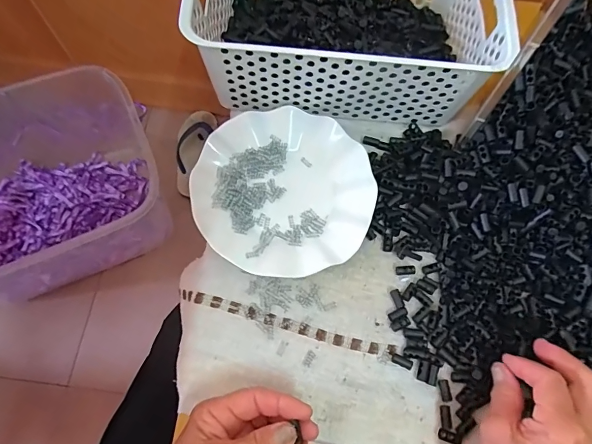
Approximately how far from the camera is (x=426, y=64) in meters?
0.35

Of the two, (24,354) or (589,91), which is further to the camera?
(24,354)

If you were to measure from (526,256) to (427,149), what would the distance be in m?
0.14

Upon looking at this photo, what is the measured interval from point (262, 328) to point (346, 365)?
86mm

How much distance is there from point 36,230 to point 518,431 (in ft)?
2.93

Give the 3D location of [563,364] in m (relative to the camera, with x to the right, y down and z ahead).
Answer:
(0.216, 0.115, 0.312)

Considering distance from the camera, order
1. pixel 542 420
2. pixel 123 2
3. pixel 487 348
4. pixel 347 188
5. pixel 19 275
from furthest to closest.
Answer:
pixel 123 2 → pixel 19 275 → pixel 347 188 → pixel 487 348 → pixel 542 420

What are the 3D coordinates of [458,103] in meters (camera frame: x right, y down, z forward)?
(0.169, -0.123, 0.402)

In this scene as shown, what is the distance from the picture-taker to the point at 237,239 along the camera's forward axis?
1.254 feet

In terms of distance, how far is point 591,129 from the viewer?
365 millimetres

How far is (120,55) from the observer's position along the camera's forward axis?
0.90 meters

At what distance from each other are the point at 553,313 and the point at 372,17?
36.0 cm

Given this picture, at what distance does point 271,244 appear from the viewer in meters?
0.39

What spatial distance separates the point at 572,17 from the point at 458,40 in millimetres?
120

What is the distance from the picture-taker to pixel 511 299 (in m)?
0.37

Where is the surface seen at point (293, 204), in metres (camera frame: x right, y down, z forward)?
(-0.003, -0.018, 0.407)

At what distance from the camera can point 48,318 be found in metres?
0.80

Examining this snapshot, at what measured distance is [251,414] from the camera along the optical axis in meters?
0.31

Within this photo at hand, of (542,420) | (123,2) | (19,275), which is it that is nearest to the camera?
(542,420)

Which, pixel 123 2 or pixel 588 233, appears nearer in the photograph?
pixel 588 233

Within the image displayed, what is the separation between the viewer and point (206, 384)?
34.7 cm

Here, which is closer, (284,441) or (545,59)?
(284,441)

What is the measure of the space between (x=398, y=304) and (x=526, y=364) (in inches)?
4.47
